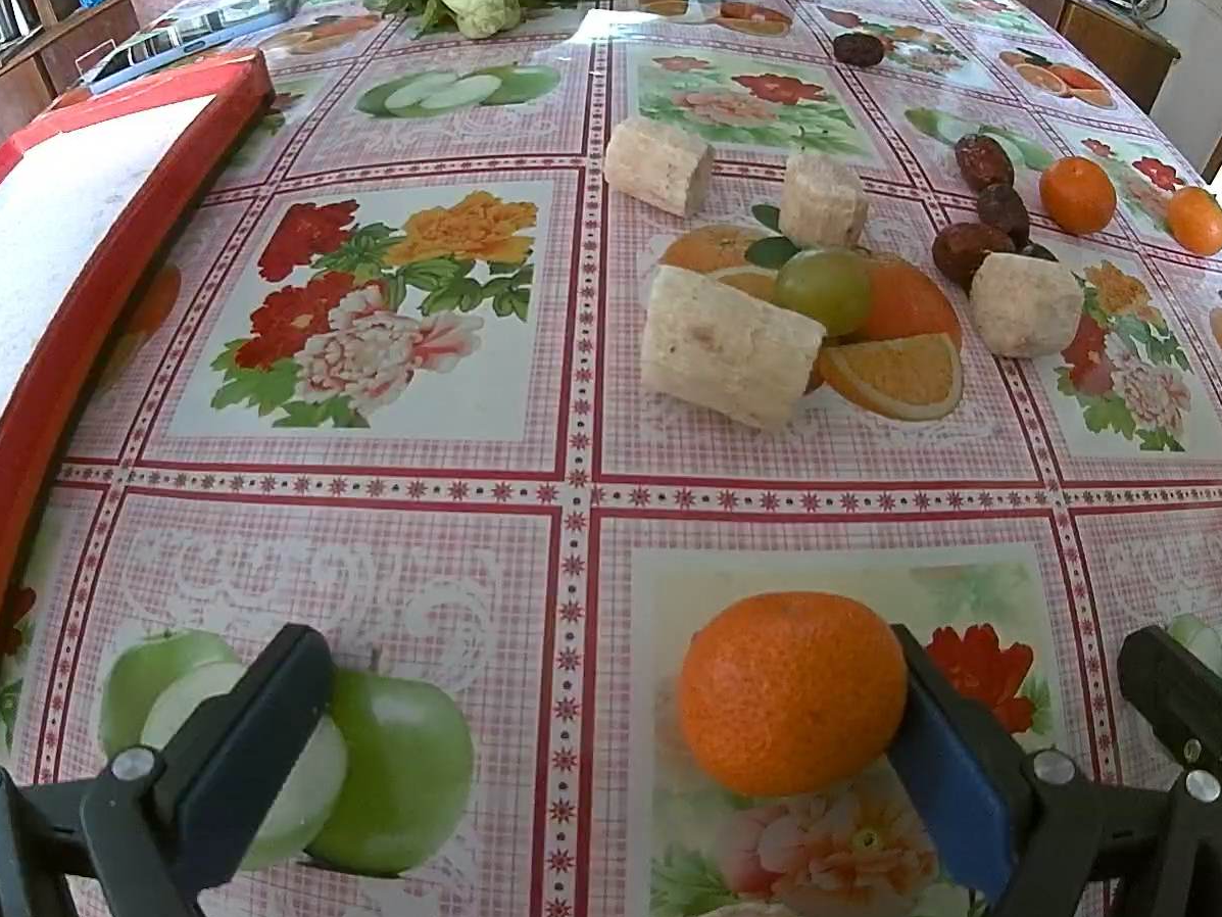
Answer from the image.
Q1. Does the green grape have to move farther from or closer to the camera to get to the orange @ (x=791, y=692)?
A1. Closer.

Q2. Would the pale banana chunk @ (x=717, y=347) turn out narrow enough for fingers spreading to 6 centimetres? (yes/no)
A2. Yes.

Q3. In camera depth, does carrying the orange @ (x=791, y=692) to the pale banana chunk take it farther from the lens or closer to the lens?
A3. Farther.

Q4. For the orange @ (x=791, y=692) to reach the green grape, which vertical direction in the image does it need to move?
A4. Up.

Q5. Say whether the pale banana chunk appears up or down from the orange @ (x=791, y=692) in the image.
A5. Up.

